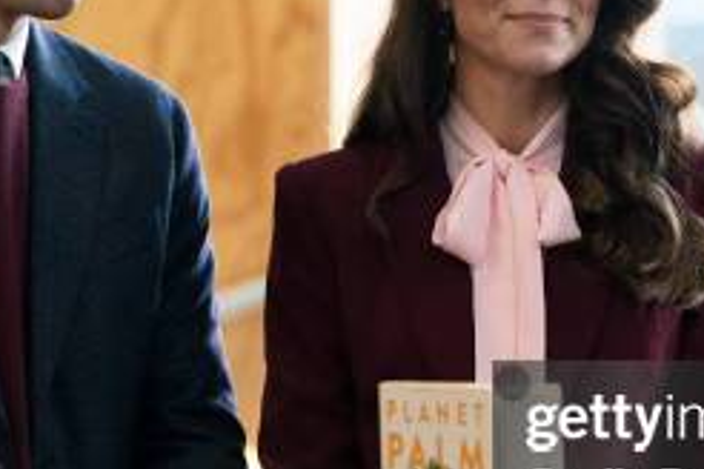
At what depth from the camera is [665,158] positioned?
22.2 ft

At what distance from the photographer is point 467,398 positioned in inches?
227

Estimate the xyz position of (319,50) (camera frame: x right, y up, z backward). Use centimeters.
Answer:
(-7, 37, -1245)

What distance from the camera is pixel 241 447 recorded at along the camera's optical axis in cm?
673

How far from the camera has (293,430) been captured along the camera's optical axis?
21.9 feet

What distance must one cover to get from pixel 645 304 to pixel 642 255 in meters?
0.05

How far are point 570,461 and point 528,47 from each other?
1.90 ft

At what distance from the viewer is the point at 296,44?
40.9ft

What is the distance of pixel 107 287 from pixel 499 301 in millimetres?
427

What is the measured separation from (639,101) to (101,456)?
77 centimetres

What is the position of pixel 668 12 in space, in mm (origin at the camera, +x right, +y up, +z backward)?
(891, 625, -17473)

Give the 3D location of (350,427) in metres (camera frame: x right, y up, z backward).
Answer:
(0.00, -0.21, -6.68)

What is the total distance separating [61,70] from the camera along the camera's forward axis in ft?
21.8

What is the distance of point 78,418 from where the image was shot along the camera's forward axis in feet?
21.1

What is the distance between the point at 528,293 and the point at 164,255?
401 mm

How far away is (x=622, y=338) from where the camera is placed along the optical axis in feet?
21.6

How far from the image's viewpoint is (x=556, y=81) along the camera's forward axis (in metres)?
6.91

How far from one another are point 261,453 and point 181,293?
19 centimetres
